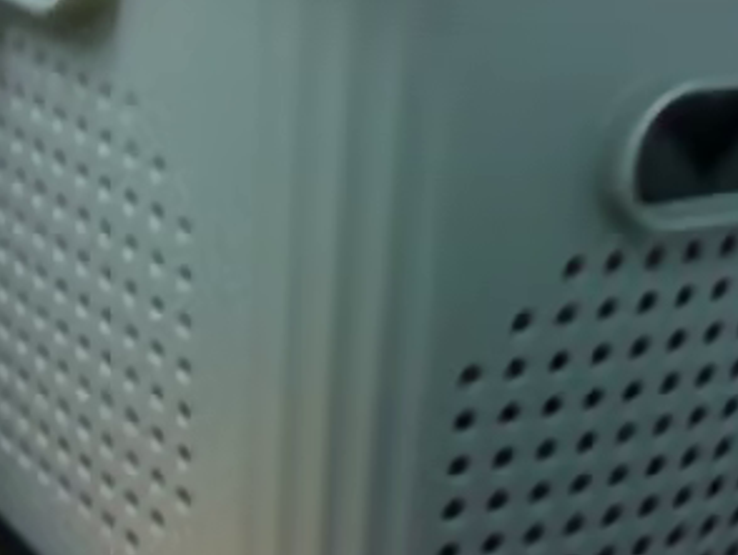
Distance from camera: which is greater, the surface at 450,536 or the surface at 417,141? the surface at 450,536
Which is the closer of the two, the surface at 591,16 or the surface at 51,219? the surface at 591,16
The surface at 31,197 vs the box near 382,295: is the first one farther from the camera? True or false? true
